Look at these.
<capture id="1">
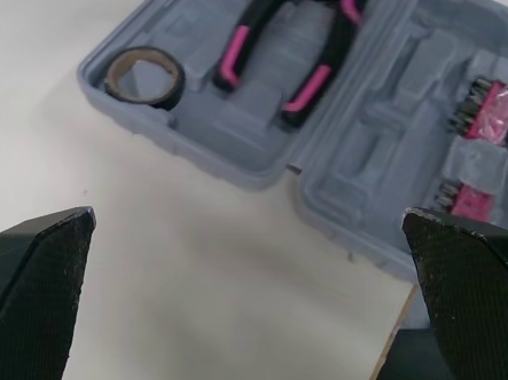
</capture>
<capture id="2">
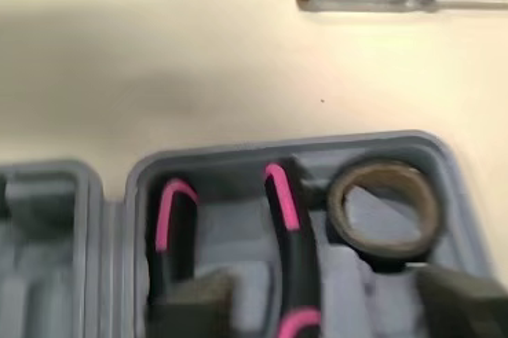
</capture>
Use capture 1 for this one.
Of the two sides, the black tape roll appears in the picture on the left.
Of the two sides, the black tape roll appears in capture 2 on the right.
